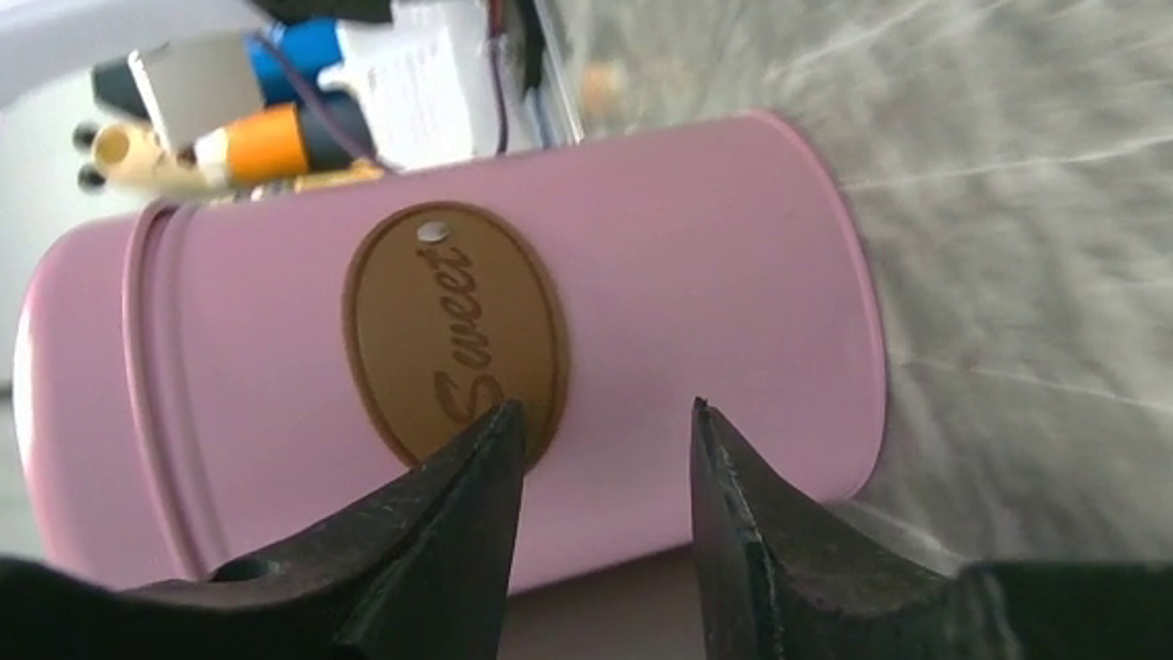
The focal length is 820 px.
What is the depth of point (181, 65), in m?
1.020
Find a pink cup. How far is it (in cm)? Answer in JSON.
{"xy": [235, 368], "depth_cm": 15.0}
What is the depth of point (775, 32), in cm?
18.8
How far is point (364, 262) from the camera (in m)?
0.156
